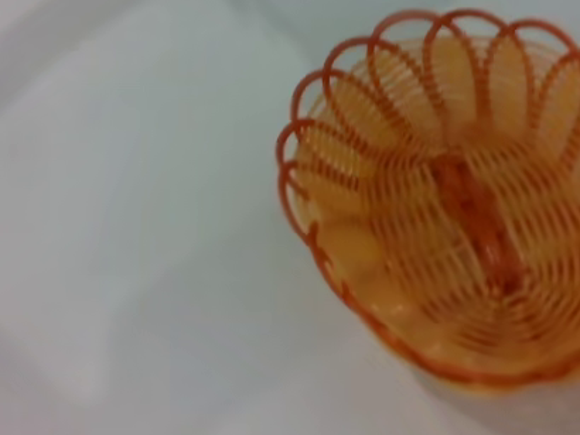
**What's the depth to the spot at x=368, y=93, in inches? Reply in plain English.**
The spot at x=368, y=93 lies at roughly 15.0 in from the camera.

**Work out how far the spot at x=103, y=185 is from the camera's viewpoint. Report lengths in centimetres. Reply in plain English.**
The camera sees the spot at x=103, y=185 at a depth of 44.6 cm.

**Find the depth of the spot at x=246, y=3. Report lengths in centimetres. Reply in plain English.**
The estimated depth of the spot at x=246, y=3 from the camera is 52.4 cm.

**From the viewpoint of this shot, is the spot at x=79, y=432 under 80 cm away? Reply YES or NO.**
YES

